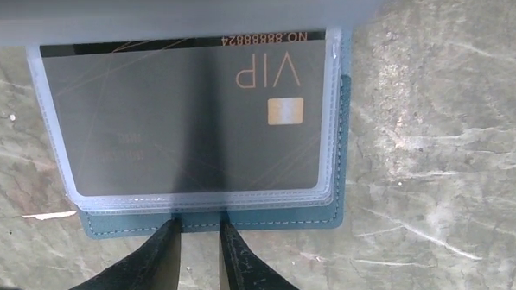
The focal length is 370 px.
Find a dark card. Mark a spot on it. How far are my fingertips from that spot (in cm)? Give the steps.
Where the fingertips would meet: at (199, 229), depth ≈ 14.9 cm
Dark card: at (189, 114), depth ≈ 11.9 cm
Forward = object depth - fingertip depth = 11.9 - 14.9 = -3.0 cm
Right of the fingertips ≈ -0.2 cm
Down from the fingertips ≈ -4.0 cm
Total distance = √(forward² + right² + down²) = √((-3.0)² + (-0.2)² + (-4.0)²) = 5.0 cm
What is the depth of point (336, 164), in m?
0.13
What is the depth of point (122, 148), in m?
0.13
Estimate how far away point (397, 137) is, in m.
0.13
